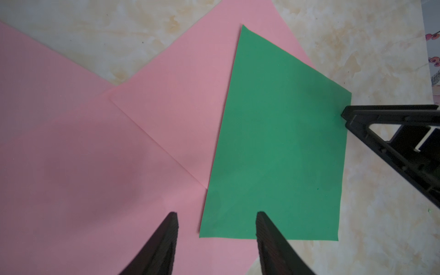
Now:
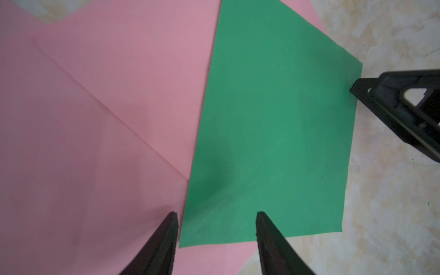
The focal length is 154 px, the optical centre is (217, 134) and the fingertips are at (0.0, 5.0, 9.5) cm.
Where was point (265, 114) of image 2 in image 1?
[266, 136]
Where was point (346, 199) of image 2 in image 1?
[342, 207]
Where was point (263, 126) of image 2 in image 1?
[265, 145]
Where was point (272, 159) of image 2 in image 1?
[273, 172]
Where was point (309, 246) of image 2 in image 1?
[310, 248]
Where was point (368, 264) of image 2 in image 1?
[369, 267]
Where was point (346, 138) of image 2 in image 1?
[338, 155]
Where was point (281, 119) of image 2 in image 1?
[279, 139]
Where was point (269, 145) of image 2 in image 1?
[270, 161]
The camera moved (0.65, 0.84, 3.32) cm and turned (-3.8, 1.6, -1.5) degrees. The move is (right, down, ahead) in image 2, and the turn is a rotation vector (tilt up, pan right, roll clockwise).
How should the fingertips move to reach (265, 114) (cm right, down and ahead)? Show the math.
Match in image 1: (266, 136)
Lens distortion: small, but non-square pixels can throw off triangulation
Estimated depth: about 12.6 cm
Right of the camera = (x - centre x) * depth / focal length = (265 - 217) * 12.6 / 154 = 3.9 cm
Down from the camera = (y - centre y) * depth / focal length = (114 - 134) * 12.6 / 154 = -1.6 cm
From the fingertips = (right, down, depth) - fingertips = (3.9, -1.6, 12.6) - (0.0, 5.0, 9.5) = (3.9, -6.6, 3.1) cm
Is that point where the fingertips would close? no
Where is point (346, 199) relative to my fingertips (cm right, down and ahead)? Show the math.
Match in image 1: (342, 207)
Lens distortion: small
With the camera's turn undone = (342, 207) rotated by (3.8, -1.6, 1.5) degrees = (330, 196)
Parallax in x = 330 - 346 = -16 px
Pixels from centre = 330 - 217 = 113 px
Depth = (focal length * move right - pixels from centre * move ahead) / parallax = (154 * 0.65 - 113 * 3.32) / (-16) = (100.1 - 375.16) / (-16) = -275.06 / (-16) = 17.2 cm
Right of the camera: about 14.4 cm
Down from the camera: about 6.8 cm
From the fingertips = (right, down, depth) - fingertips = (14.4, 6.8, 17.2) - (0.0, 5.0, 9.5) = (14.4, 1.8, 7.7) cm
Is that point where the fingertips would close? no
